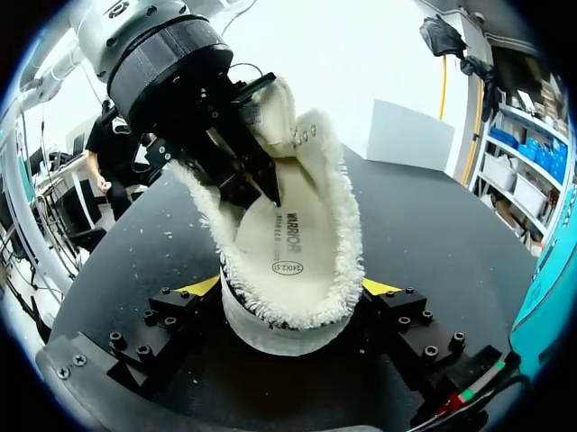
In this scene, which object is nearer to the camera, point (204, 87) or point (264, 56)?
point (204, 87)

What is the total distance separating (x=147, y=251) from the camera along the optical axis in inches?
5.29

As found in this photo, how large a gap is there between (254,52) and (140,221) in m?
1.518

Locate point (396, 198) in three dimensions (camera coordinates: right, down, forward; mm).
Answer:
(152, -23, 241)

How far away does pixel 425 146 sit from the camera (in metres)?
0.370

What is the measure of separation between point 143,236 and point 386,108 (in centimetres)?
46.3

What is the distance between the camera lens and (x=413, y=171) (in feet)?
1.176

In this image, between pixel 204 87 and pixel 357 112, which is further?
pixel 357 112

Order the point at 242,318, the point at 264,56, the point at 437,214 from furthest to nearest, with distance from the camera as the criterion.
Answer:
1. the point at 264,56
2. the point at 437,214
3. the point at 242,318

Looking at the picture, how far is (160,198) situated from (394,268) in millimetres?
279

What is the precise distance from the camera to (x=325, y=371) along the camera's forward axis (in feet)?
0.238

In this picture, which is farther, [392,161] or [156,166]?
[392,161]

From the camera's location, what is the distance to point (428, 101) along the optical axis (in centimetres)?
124.2

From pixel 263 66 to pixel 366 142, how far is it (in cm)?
127.1

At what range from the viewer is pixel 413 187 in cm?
28.1

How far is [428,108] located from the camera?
1287mm

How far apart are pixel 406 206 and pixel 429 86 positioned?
6.423ft

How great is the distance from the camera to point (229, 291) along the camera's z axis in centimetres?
7.6

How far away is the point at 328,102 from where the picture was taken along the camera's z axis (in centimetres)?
130.8

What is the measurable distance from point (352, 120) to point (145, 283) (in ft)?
1.671

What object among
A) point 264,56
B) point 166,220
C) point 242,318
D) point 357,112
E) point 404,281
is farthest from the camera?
point 264,56

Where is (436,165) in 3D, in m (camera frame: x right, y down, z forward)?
(0.408, -0.136, 0.400)

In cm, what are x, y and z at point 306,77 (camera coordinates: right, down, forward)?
(12.8, -105.0, 119.1)
